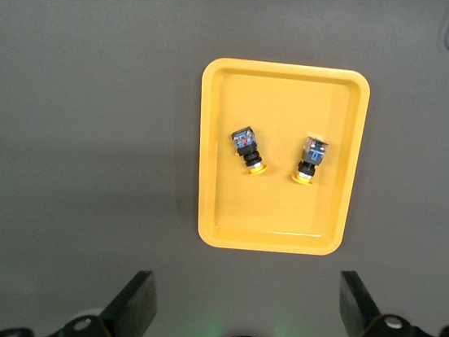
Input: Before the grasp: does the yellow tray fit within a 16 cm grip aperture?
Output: no
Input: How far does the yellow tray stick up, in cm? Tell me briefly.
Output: It stands 2.7 cm high.
